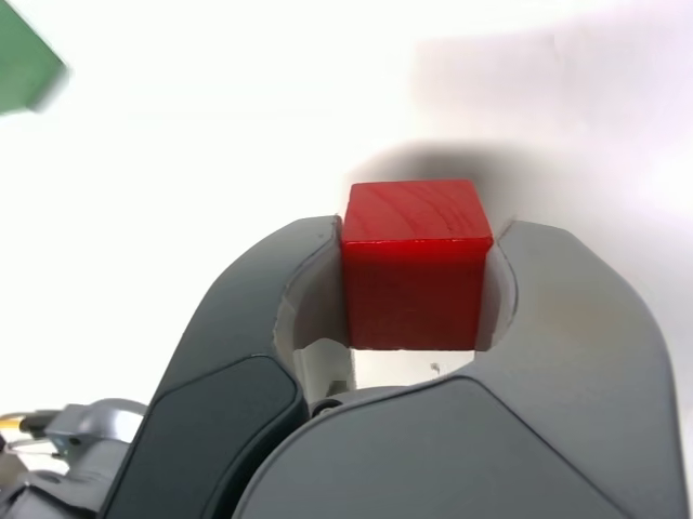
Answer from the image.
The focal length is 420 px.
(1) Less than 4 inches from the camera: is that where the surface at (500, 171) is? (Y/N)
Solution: N
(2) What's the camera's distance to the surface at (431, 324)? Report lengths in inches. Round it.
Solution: Approximately 5 inches.
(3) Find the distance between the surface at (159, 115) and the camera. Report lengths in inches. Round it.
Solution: About 9 inches.
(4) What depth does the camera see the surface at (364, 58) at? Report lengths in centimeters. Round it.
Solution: Looks like 20 centimeters.
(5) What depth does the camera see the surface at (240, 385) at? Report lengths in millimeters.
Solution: I'd say 70 millimeters.
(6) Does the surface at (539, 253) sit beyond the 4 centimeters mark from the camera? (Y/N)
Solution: Y
